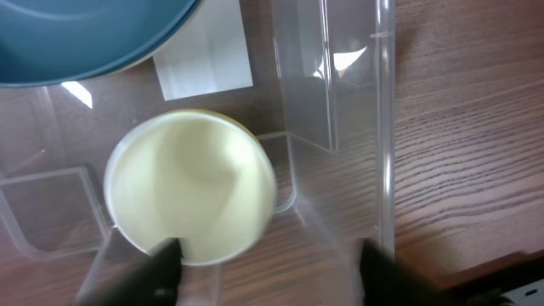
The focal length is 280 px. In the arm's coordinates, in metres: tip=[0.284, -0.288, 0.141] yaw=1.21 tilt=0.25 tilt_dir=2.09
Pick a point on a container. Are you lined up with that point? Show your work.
Container: at (316, 106)
Spot straight below the gripper: (243, 146)
Offset right in the image ≈ 0.063 m
Offset up in the image ≈ 0.034 m
Image right, in the arm's axes = (cos(yaw), sin(yaw)) = (cos(1.21), sin(1.21)) = (0.353, 0.936)
Image up, in the arm's axes = (-sin(yaw), cos(yaw)) = (-0.936, 0.353)
Move = offset right × image right + offset up × image up = 0.063 × (0.353, 0.936) + 0.034 × (-0.936, 0.353) = (-0.010, 0.071) m
Target = tip + move = (0.284, -0.288) + (-0.010, 0.071) = (0.274, -0.217) m
Length of the move = √((-0.010)² + 0.071²) = 0.072 m
Lined up (within 0.02 m)? 0.072 ≥ 0.02, so no
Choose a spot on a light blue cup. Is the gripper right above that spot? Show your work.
Light blue cup: at (70, 38)
Spot straight below the gripper: (243, 146)
Offset right in the image ≈ -0.108 m
Offset up in the image ≈ 0.080 m
Image right, in the arm's axes = (cos(yaw), sin(yaw)) = (cos(1.21), sin(1.21)) = (0.353, 0.936)
Image up, in the arm's axes = (-sin(yaw), cos(yaw)) = (-0.936, 0.353)
Move = offset right × image right + offset up × image up = -0.108 × (0.353, 0.936) + 0.080 × (-0.936, 0.353) = (-0.113, -0.073) m
Target = tip + move = (0.284, -0.288) + (-0.113, -0.073) = (0.171, -0.361) m
Length of the move = √((-0.113)² + (-0.073)²) = 0.135 m
Lined up (within 0.02 m)? 0.135 ≥ 0.02, so no
